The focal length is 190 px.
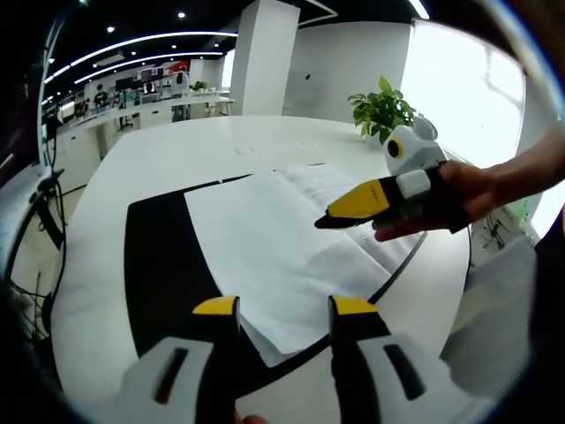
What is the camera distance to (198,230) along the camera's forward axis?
0.231 m

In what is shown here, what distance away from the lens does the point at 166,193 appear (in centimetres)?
28.7

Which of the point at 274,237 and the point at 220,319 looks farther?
the point at 274,237

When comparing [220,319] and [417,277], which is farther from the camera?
[417,277]

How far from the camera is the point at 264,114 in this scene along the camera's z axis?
8.807ft

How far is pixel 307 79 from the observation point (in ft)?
8.919

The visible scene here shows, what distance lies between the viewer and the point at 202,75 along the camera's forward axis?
4985 millimetres

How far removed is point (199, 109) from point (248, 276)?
195.85 inches

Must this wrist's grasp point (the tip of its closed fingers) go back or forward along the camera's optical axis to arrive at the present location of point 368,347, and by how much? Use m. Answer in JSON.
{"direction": "back", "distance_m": 0.061}

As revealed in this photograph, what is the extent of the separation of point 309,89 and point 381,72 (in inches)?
53.85

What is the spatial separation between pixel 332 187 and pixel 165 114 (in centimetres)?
219.0

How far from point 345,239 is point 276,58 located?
3.016 m

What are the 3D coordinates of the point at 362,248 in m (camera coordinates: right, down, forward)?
(0.108, 0.051, 0.239)

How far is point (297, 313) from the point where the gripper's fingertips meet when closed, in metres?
0.062

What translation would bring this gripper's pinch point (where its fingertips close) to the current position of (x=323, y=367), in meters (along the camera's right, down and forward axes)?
(0.032, 0.081, 0.005)

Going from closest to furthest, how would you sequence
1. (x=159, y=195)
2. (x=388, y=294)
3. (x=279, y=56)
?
(x=388, y=294), (x=159, y=195), (x=279, y=56)

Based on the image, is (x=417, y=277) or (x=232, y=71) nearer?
(x=417, y=277)

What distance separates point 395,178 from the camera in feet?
0.463

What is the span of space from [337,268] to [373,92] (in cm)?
278.1

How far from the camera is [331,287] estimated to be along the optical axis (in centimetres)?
18.8

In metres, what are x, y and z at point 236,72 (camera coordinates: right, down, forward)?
(-0.763, -2.193, 2.253)

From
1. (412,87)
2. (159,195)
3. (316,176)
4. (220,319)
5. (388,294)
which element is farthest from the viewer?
(412,87)

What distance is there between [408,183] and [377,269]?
0.127m

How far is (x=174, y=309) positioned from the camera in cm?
14.2

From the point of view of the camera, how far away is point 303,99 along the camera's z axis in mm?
2946

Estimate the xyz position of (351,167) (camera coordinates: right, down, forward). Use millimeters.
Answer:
(196, -131, 508)

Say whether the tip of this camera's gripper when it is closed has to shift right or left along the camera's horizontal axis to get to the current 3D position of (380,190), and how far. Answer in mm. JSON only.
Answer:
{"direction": "right", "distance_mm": 76}
